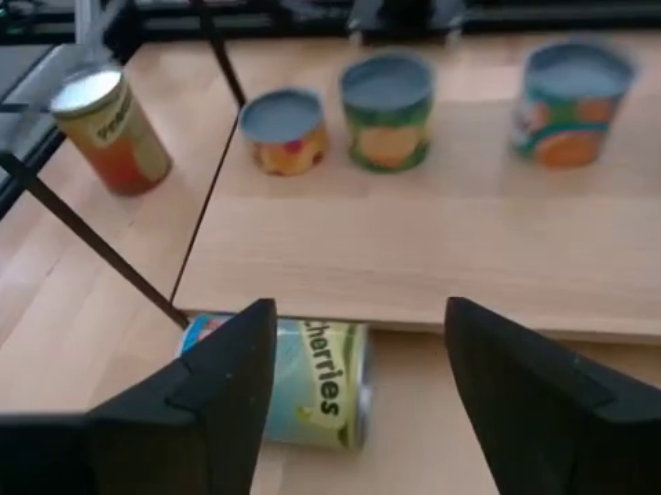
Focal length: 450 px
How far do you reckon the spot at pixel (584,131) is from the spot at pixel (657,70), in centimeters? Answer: ~21.6 centimeters
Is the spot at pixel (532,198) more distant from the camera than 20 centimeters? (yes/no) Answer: yes
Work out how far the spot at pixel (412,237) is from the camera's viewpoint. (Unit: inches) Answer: ~11.3 inches
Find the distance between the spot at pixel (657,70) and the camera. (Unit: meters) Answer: ~0.415 meters
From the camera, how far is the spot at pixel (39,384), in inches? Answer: ~12.2 inches
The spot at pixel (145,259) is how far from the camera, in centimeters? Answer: ~36.4 centimeters
